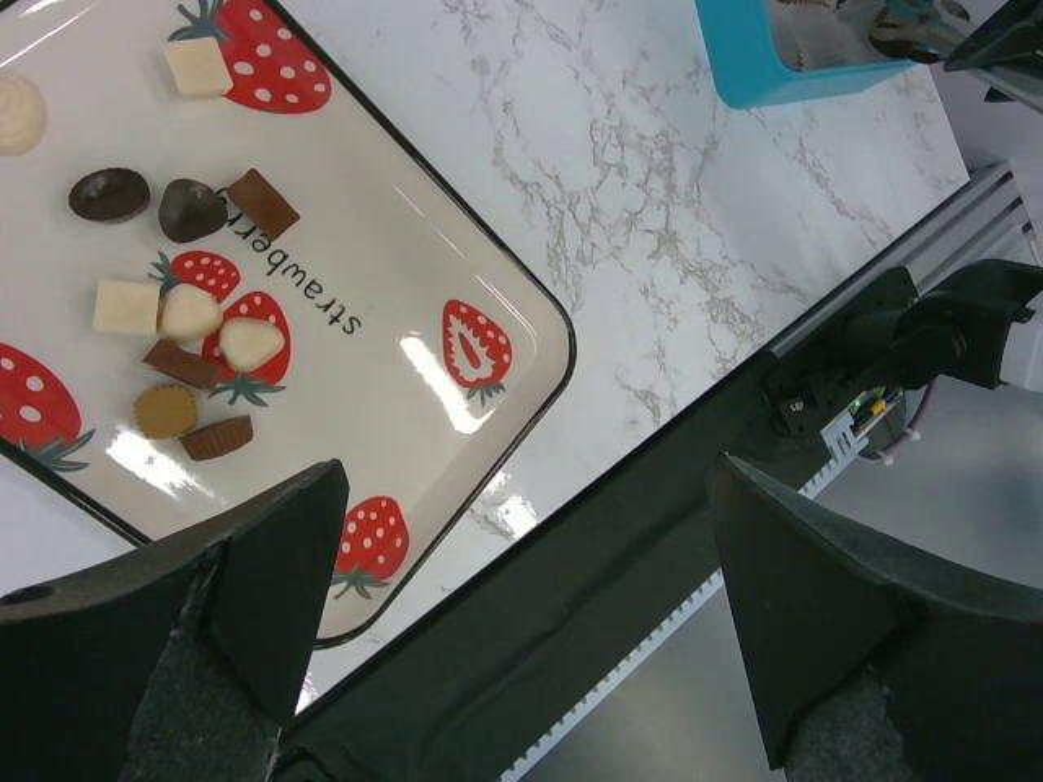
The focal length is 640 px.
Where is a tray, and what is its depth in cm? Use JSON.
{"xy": [429, 351], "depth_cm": 40.3}
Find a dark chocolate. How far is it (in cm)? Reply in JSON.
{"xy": [251, 194], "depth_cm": 34.6}
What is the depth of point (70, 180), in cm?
32.5
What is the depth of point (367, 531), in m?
0.386
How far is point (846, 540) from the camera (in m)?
0.093
